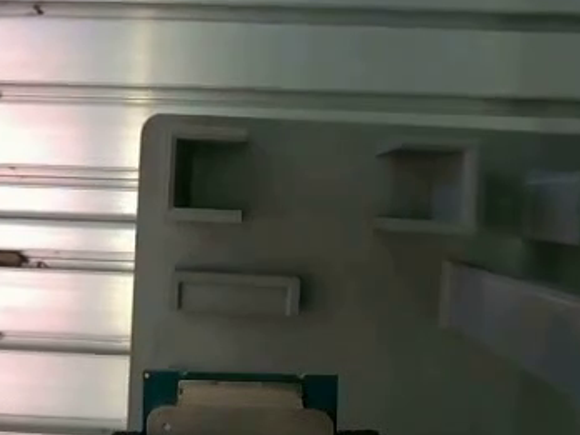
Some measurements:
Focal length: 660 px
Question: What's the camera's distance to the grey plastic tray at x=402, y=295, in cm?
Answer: 31.3 cm

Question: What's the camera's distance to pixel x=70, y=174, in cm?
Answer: 30.3 cm

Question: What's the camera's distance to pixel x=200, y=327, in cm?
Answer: 30.1 cm

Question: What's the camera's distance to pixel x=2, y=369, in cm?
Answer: 30.2 cm

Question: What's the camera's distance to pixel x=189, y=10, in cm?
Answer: 30.6 cm

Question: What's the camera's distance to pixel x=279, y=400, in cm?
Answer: 15.6 cm

